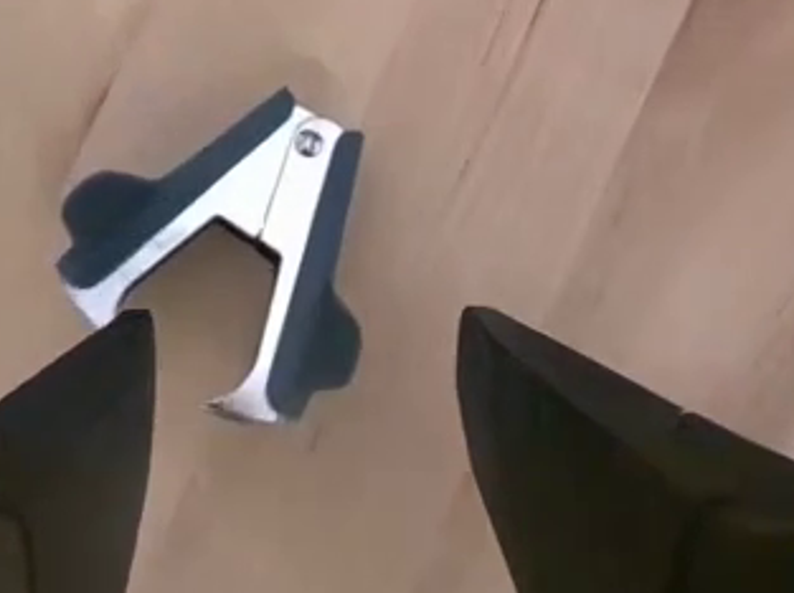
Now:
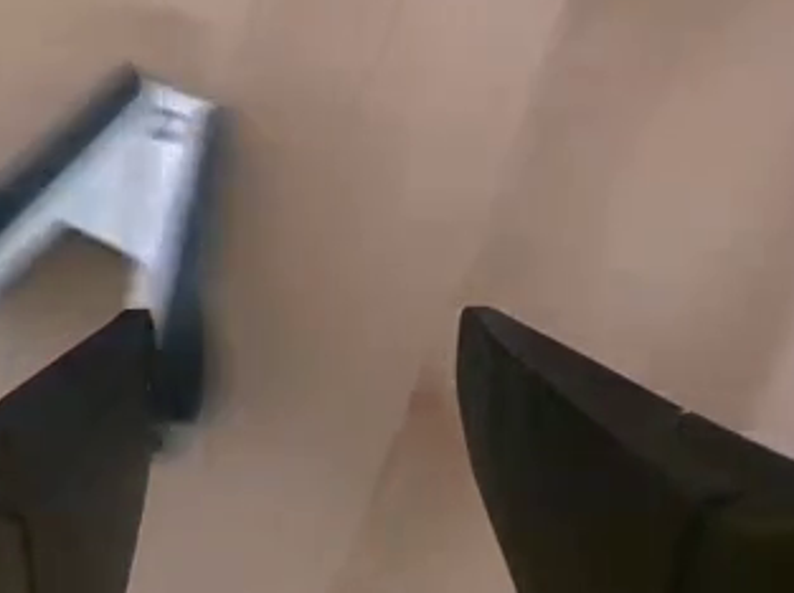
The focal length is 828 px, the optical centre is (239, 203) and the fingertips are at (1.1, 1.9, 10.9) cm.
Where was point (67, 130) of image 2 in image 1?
[232, 139]
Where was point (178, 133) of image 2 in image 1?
[322, 153]
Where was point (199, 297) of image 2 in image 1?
[331, 294]
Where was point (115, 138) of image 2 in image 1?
[270, 150]
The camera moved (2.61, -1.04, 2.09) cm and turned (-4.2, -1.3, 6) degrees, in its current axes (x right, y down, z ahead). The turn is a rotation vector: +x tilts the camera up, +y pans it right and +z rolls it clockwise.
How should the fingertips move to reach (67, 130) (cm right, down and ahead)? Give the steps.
Match in image 1: (232, 139)
Lens distortion: small
Without the rotation = (232, 139) rotated by (4.2, 1.3, -6) degrees = (241, 78)
Parallax in x = 241 - 67 = 174 px
Pixels from centre = 241 - 239 = 2 px
Depth = (focal length × move right - pixels from centre × move ahead) / parallax = (828 × 2.61 - 2 × 2.09) / 174 = (2161.08 - 4.18) / 174 = 2156.9 / 174 = 12.4 cm
Right of the camera = (x - centre x) × depth / focal length = (67 - 239) × 12.4 / 828 = -2.6 cm
Down from the camera = (y - centre y) × depth / focal length = (130 - 203) × 12.4 / 828 = -1.1 cm
Offset = (right, down, depth) - fingertips = (-2.6, -1.1, 12.4) - (1.1, 1.9, 10.9) = (-3.7, -3.0, 1.5) cm
Would closing now pinch that exact spot? no
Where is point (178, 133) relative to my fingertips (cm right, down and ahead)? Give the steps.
Match in image 1: (322, 153)
Lens distortion: small
Without the rotation = (322, 153) rotated by (4.2, 1.3, -6) degrees = (333, 82)
Parallax in x = 333 - 178 = 155 px
Pixels from centre = 333 - 239 = 94 px
Depth = (focal length × move right - pixels from centre × move ahead) / parallax = (828 × 2.61 - 94 × 2.09) / 155 = (2161.08 - 196.46) / 155 = 1964.62 / 155 = 12.7 cm
Right of the camera = (x - centre x) × depth / focal length = (178 - 239) × 12.7 / 828 = -0.9 cm
Down from the camera = (y - centre y) × depth / focal length = (133 - 203) × 12.7 / 828 = -1.1 cm
Offset = (right, down, depth) - fingertips = (-0.9, -1.1, 12.7) - (1.1, 1.9, 10.9) = (-2.0, -3.0, 1.8) cm
Would closing now pinch that exact spot? no
